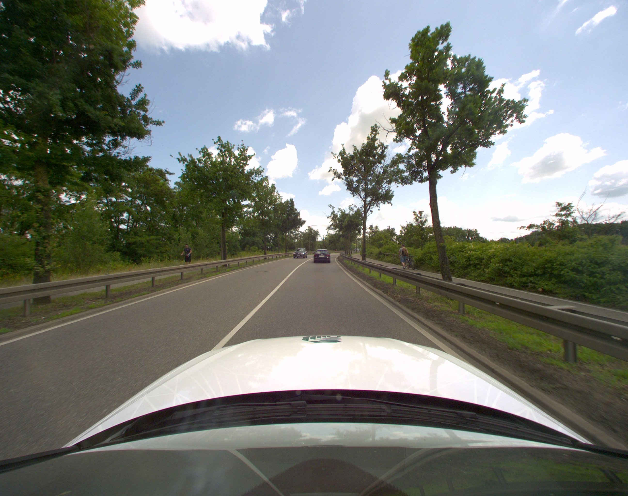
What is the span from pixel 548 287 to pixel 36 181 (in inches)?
557

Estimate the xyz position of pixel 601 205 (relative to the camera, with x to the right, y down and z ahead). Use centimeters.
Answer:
(1388, -198, 1151)

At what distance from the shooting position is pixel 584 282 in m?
5.75

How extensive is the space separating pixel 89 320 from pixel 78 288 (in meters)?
1.34

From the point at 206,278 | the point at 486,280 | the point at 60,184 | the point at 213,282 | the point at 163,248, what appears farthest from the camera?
the point at 163,248

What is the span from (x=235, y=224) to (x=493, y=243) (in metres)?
16.4

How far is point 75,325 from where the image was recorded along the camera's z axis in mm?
4879

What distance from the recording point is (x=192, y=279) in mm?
11701

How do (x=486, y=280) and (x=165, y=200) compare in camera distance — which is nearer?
(x=486, y=280)

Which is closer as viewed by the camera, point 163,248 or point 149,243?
point 149,243

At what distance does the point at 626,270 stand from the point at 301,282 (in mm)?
9457

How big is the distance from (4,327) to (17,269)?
14028 mm

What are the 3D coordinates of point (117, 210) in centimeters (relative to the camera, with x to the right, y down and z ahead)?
(-1897, -335, 2222)

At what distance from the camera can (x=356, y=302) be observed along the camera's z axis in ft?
21.8

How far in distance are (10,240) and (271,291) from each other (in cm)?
1348

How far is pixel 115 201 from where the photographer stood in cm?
2500

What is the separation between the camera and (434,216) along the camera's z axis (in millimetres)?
6514

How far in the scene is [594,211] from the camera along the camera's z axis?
11.6 m

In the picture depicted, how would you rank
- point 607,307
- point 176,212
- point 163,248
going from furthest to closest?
point 176,212 → point 163,248 → point 607,307

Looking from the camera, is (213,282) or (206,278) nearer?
(213,282)

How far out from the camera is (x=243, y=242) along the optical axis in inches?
2381

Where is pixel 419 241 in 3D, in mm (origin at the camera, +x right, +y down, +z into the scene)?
(9346, -500, 21621)

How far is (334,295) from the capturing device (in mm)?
7654
